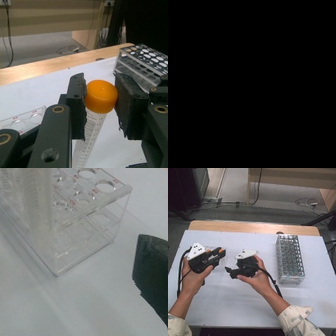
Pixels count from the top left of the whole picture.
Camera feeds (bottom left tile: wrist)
(1) What is the distance between the camera and the surface at (122,316) in inches? A rough figure will do. Answer in JSON.
Solution: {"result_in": 8}
(2) What is the distance between the camera and the surface at (3,273) in inches? A rough figure will do. Answer in JSON.
Solution: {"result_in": 8}
(3) What is the distance between the camera and the surface at (73,303) in inches? A rough figure will do. Answer in JSON.
Solution: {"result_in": 8}
(4) What is the distance between the camera and the surface at (46,255) in inches? A rough figure will do. Answer in JSON.
Solution: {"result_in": 8}
